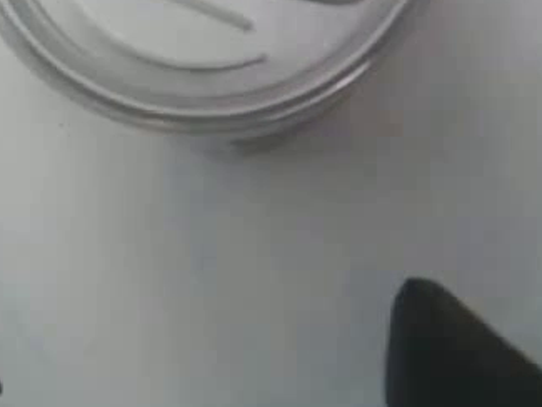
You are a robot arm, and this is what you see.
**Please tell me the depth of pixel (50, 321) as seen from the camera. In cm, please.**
The distance from the camera to pixel (50, 321) is 23.8 cm.

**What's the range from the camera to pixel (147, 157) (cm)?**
The range from the camera to pixel (147, 157) is 23.8 cm.

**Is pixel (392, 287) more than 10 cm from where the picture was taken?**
yep

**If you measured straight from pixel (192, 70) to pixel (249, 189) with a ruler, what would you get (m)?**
The vector from pixel (192, 70) to pixel (249, 189) has a length of 0.118 m.

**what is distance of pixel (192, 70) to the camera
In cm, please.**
In camera coordinates, pixel (192, 70) has a depth of 12.1 cm.

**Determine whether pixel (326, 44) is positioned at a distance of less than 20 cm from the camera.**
yep

